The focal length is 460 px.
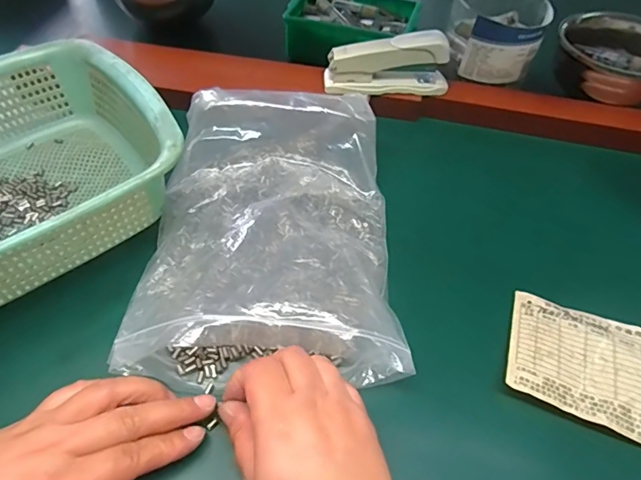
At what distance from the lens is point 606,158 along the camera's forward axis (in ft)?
1.564

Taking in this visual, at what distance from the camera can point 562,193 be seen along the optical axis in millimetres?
472

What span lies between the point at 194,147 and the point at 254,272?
0.414ft

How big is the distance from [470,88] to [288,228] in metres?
0.274

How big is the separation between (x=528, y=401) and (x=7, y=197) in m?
0.439

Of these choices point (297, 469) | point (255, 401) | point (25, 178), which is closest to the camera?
point (297, 469)

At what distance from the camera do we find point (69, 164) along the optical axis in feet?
1.364

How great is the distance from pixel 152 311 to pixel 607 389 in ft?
0.984

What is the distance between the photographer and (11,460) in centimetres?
22.1

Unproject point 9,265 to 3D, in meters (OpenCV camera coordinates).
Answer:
(-0.202, 0.017, 0.287)

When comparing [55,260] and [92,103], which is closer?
[55,260]

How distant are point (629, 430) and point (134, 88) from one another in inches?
16.59

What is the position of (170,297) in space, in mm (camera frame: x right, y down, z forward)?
(-106, 40, 317)

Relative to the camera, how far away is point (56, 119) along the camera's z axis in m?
0.438

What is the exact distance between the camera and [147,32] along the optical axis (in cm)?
62.6

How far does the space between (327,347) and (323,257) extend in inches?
2.88

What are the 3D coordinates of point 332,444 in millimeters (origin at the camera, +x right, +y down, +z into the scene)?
(6, 101, 230)

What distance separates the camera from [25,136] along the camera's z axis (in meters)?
0.425

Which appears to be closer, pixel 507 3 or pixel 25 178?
pixel 25 178

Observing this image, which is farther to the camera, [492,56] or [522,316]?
[492,56]

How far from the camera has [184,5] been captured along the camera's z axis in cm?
57.8

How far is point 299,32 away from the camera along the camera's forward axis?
53.5 cm

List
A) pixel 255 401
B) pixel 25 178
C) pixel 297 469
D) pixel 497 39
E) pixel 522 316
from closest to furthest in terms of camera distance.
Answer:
pixel 297 469 → pixel 255 401 → pixel 522 316 → pixel 25 178 → pixel 497 39
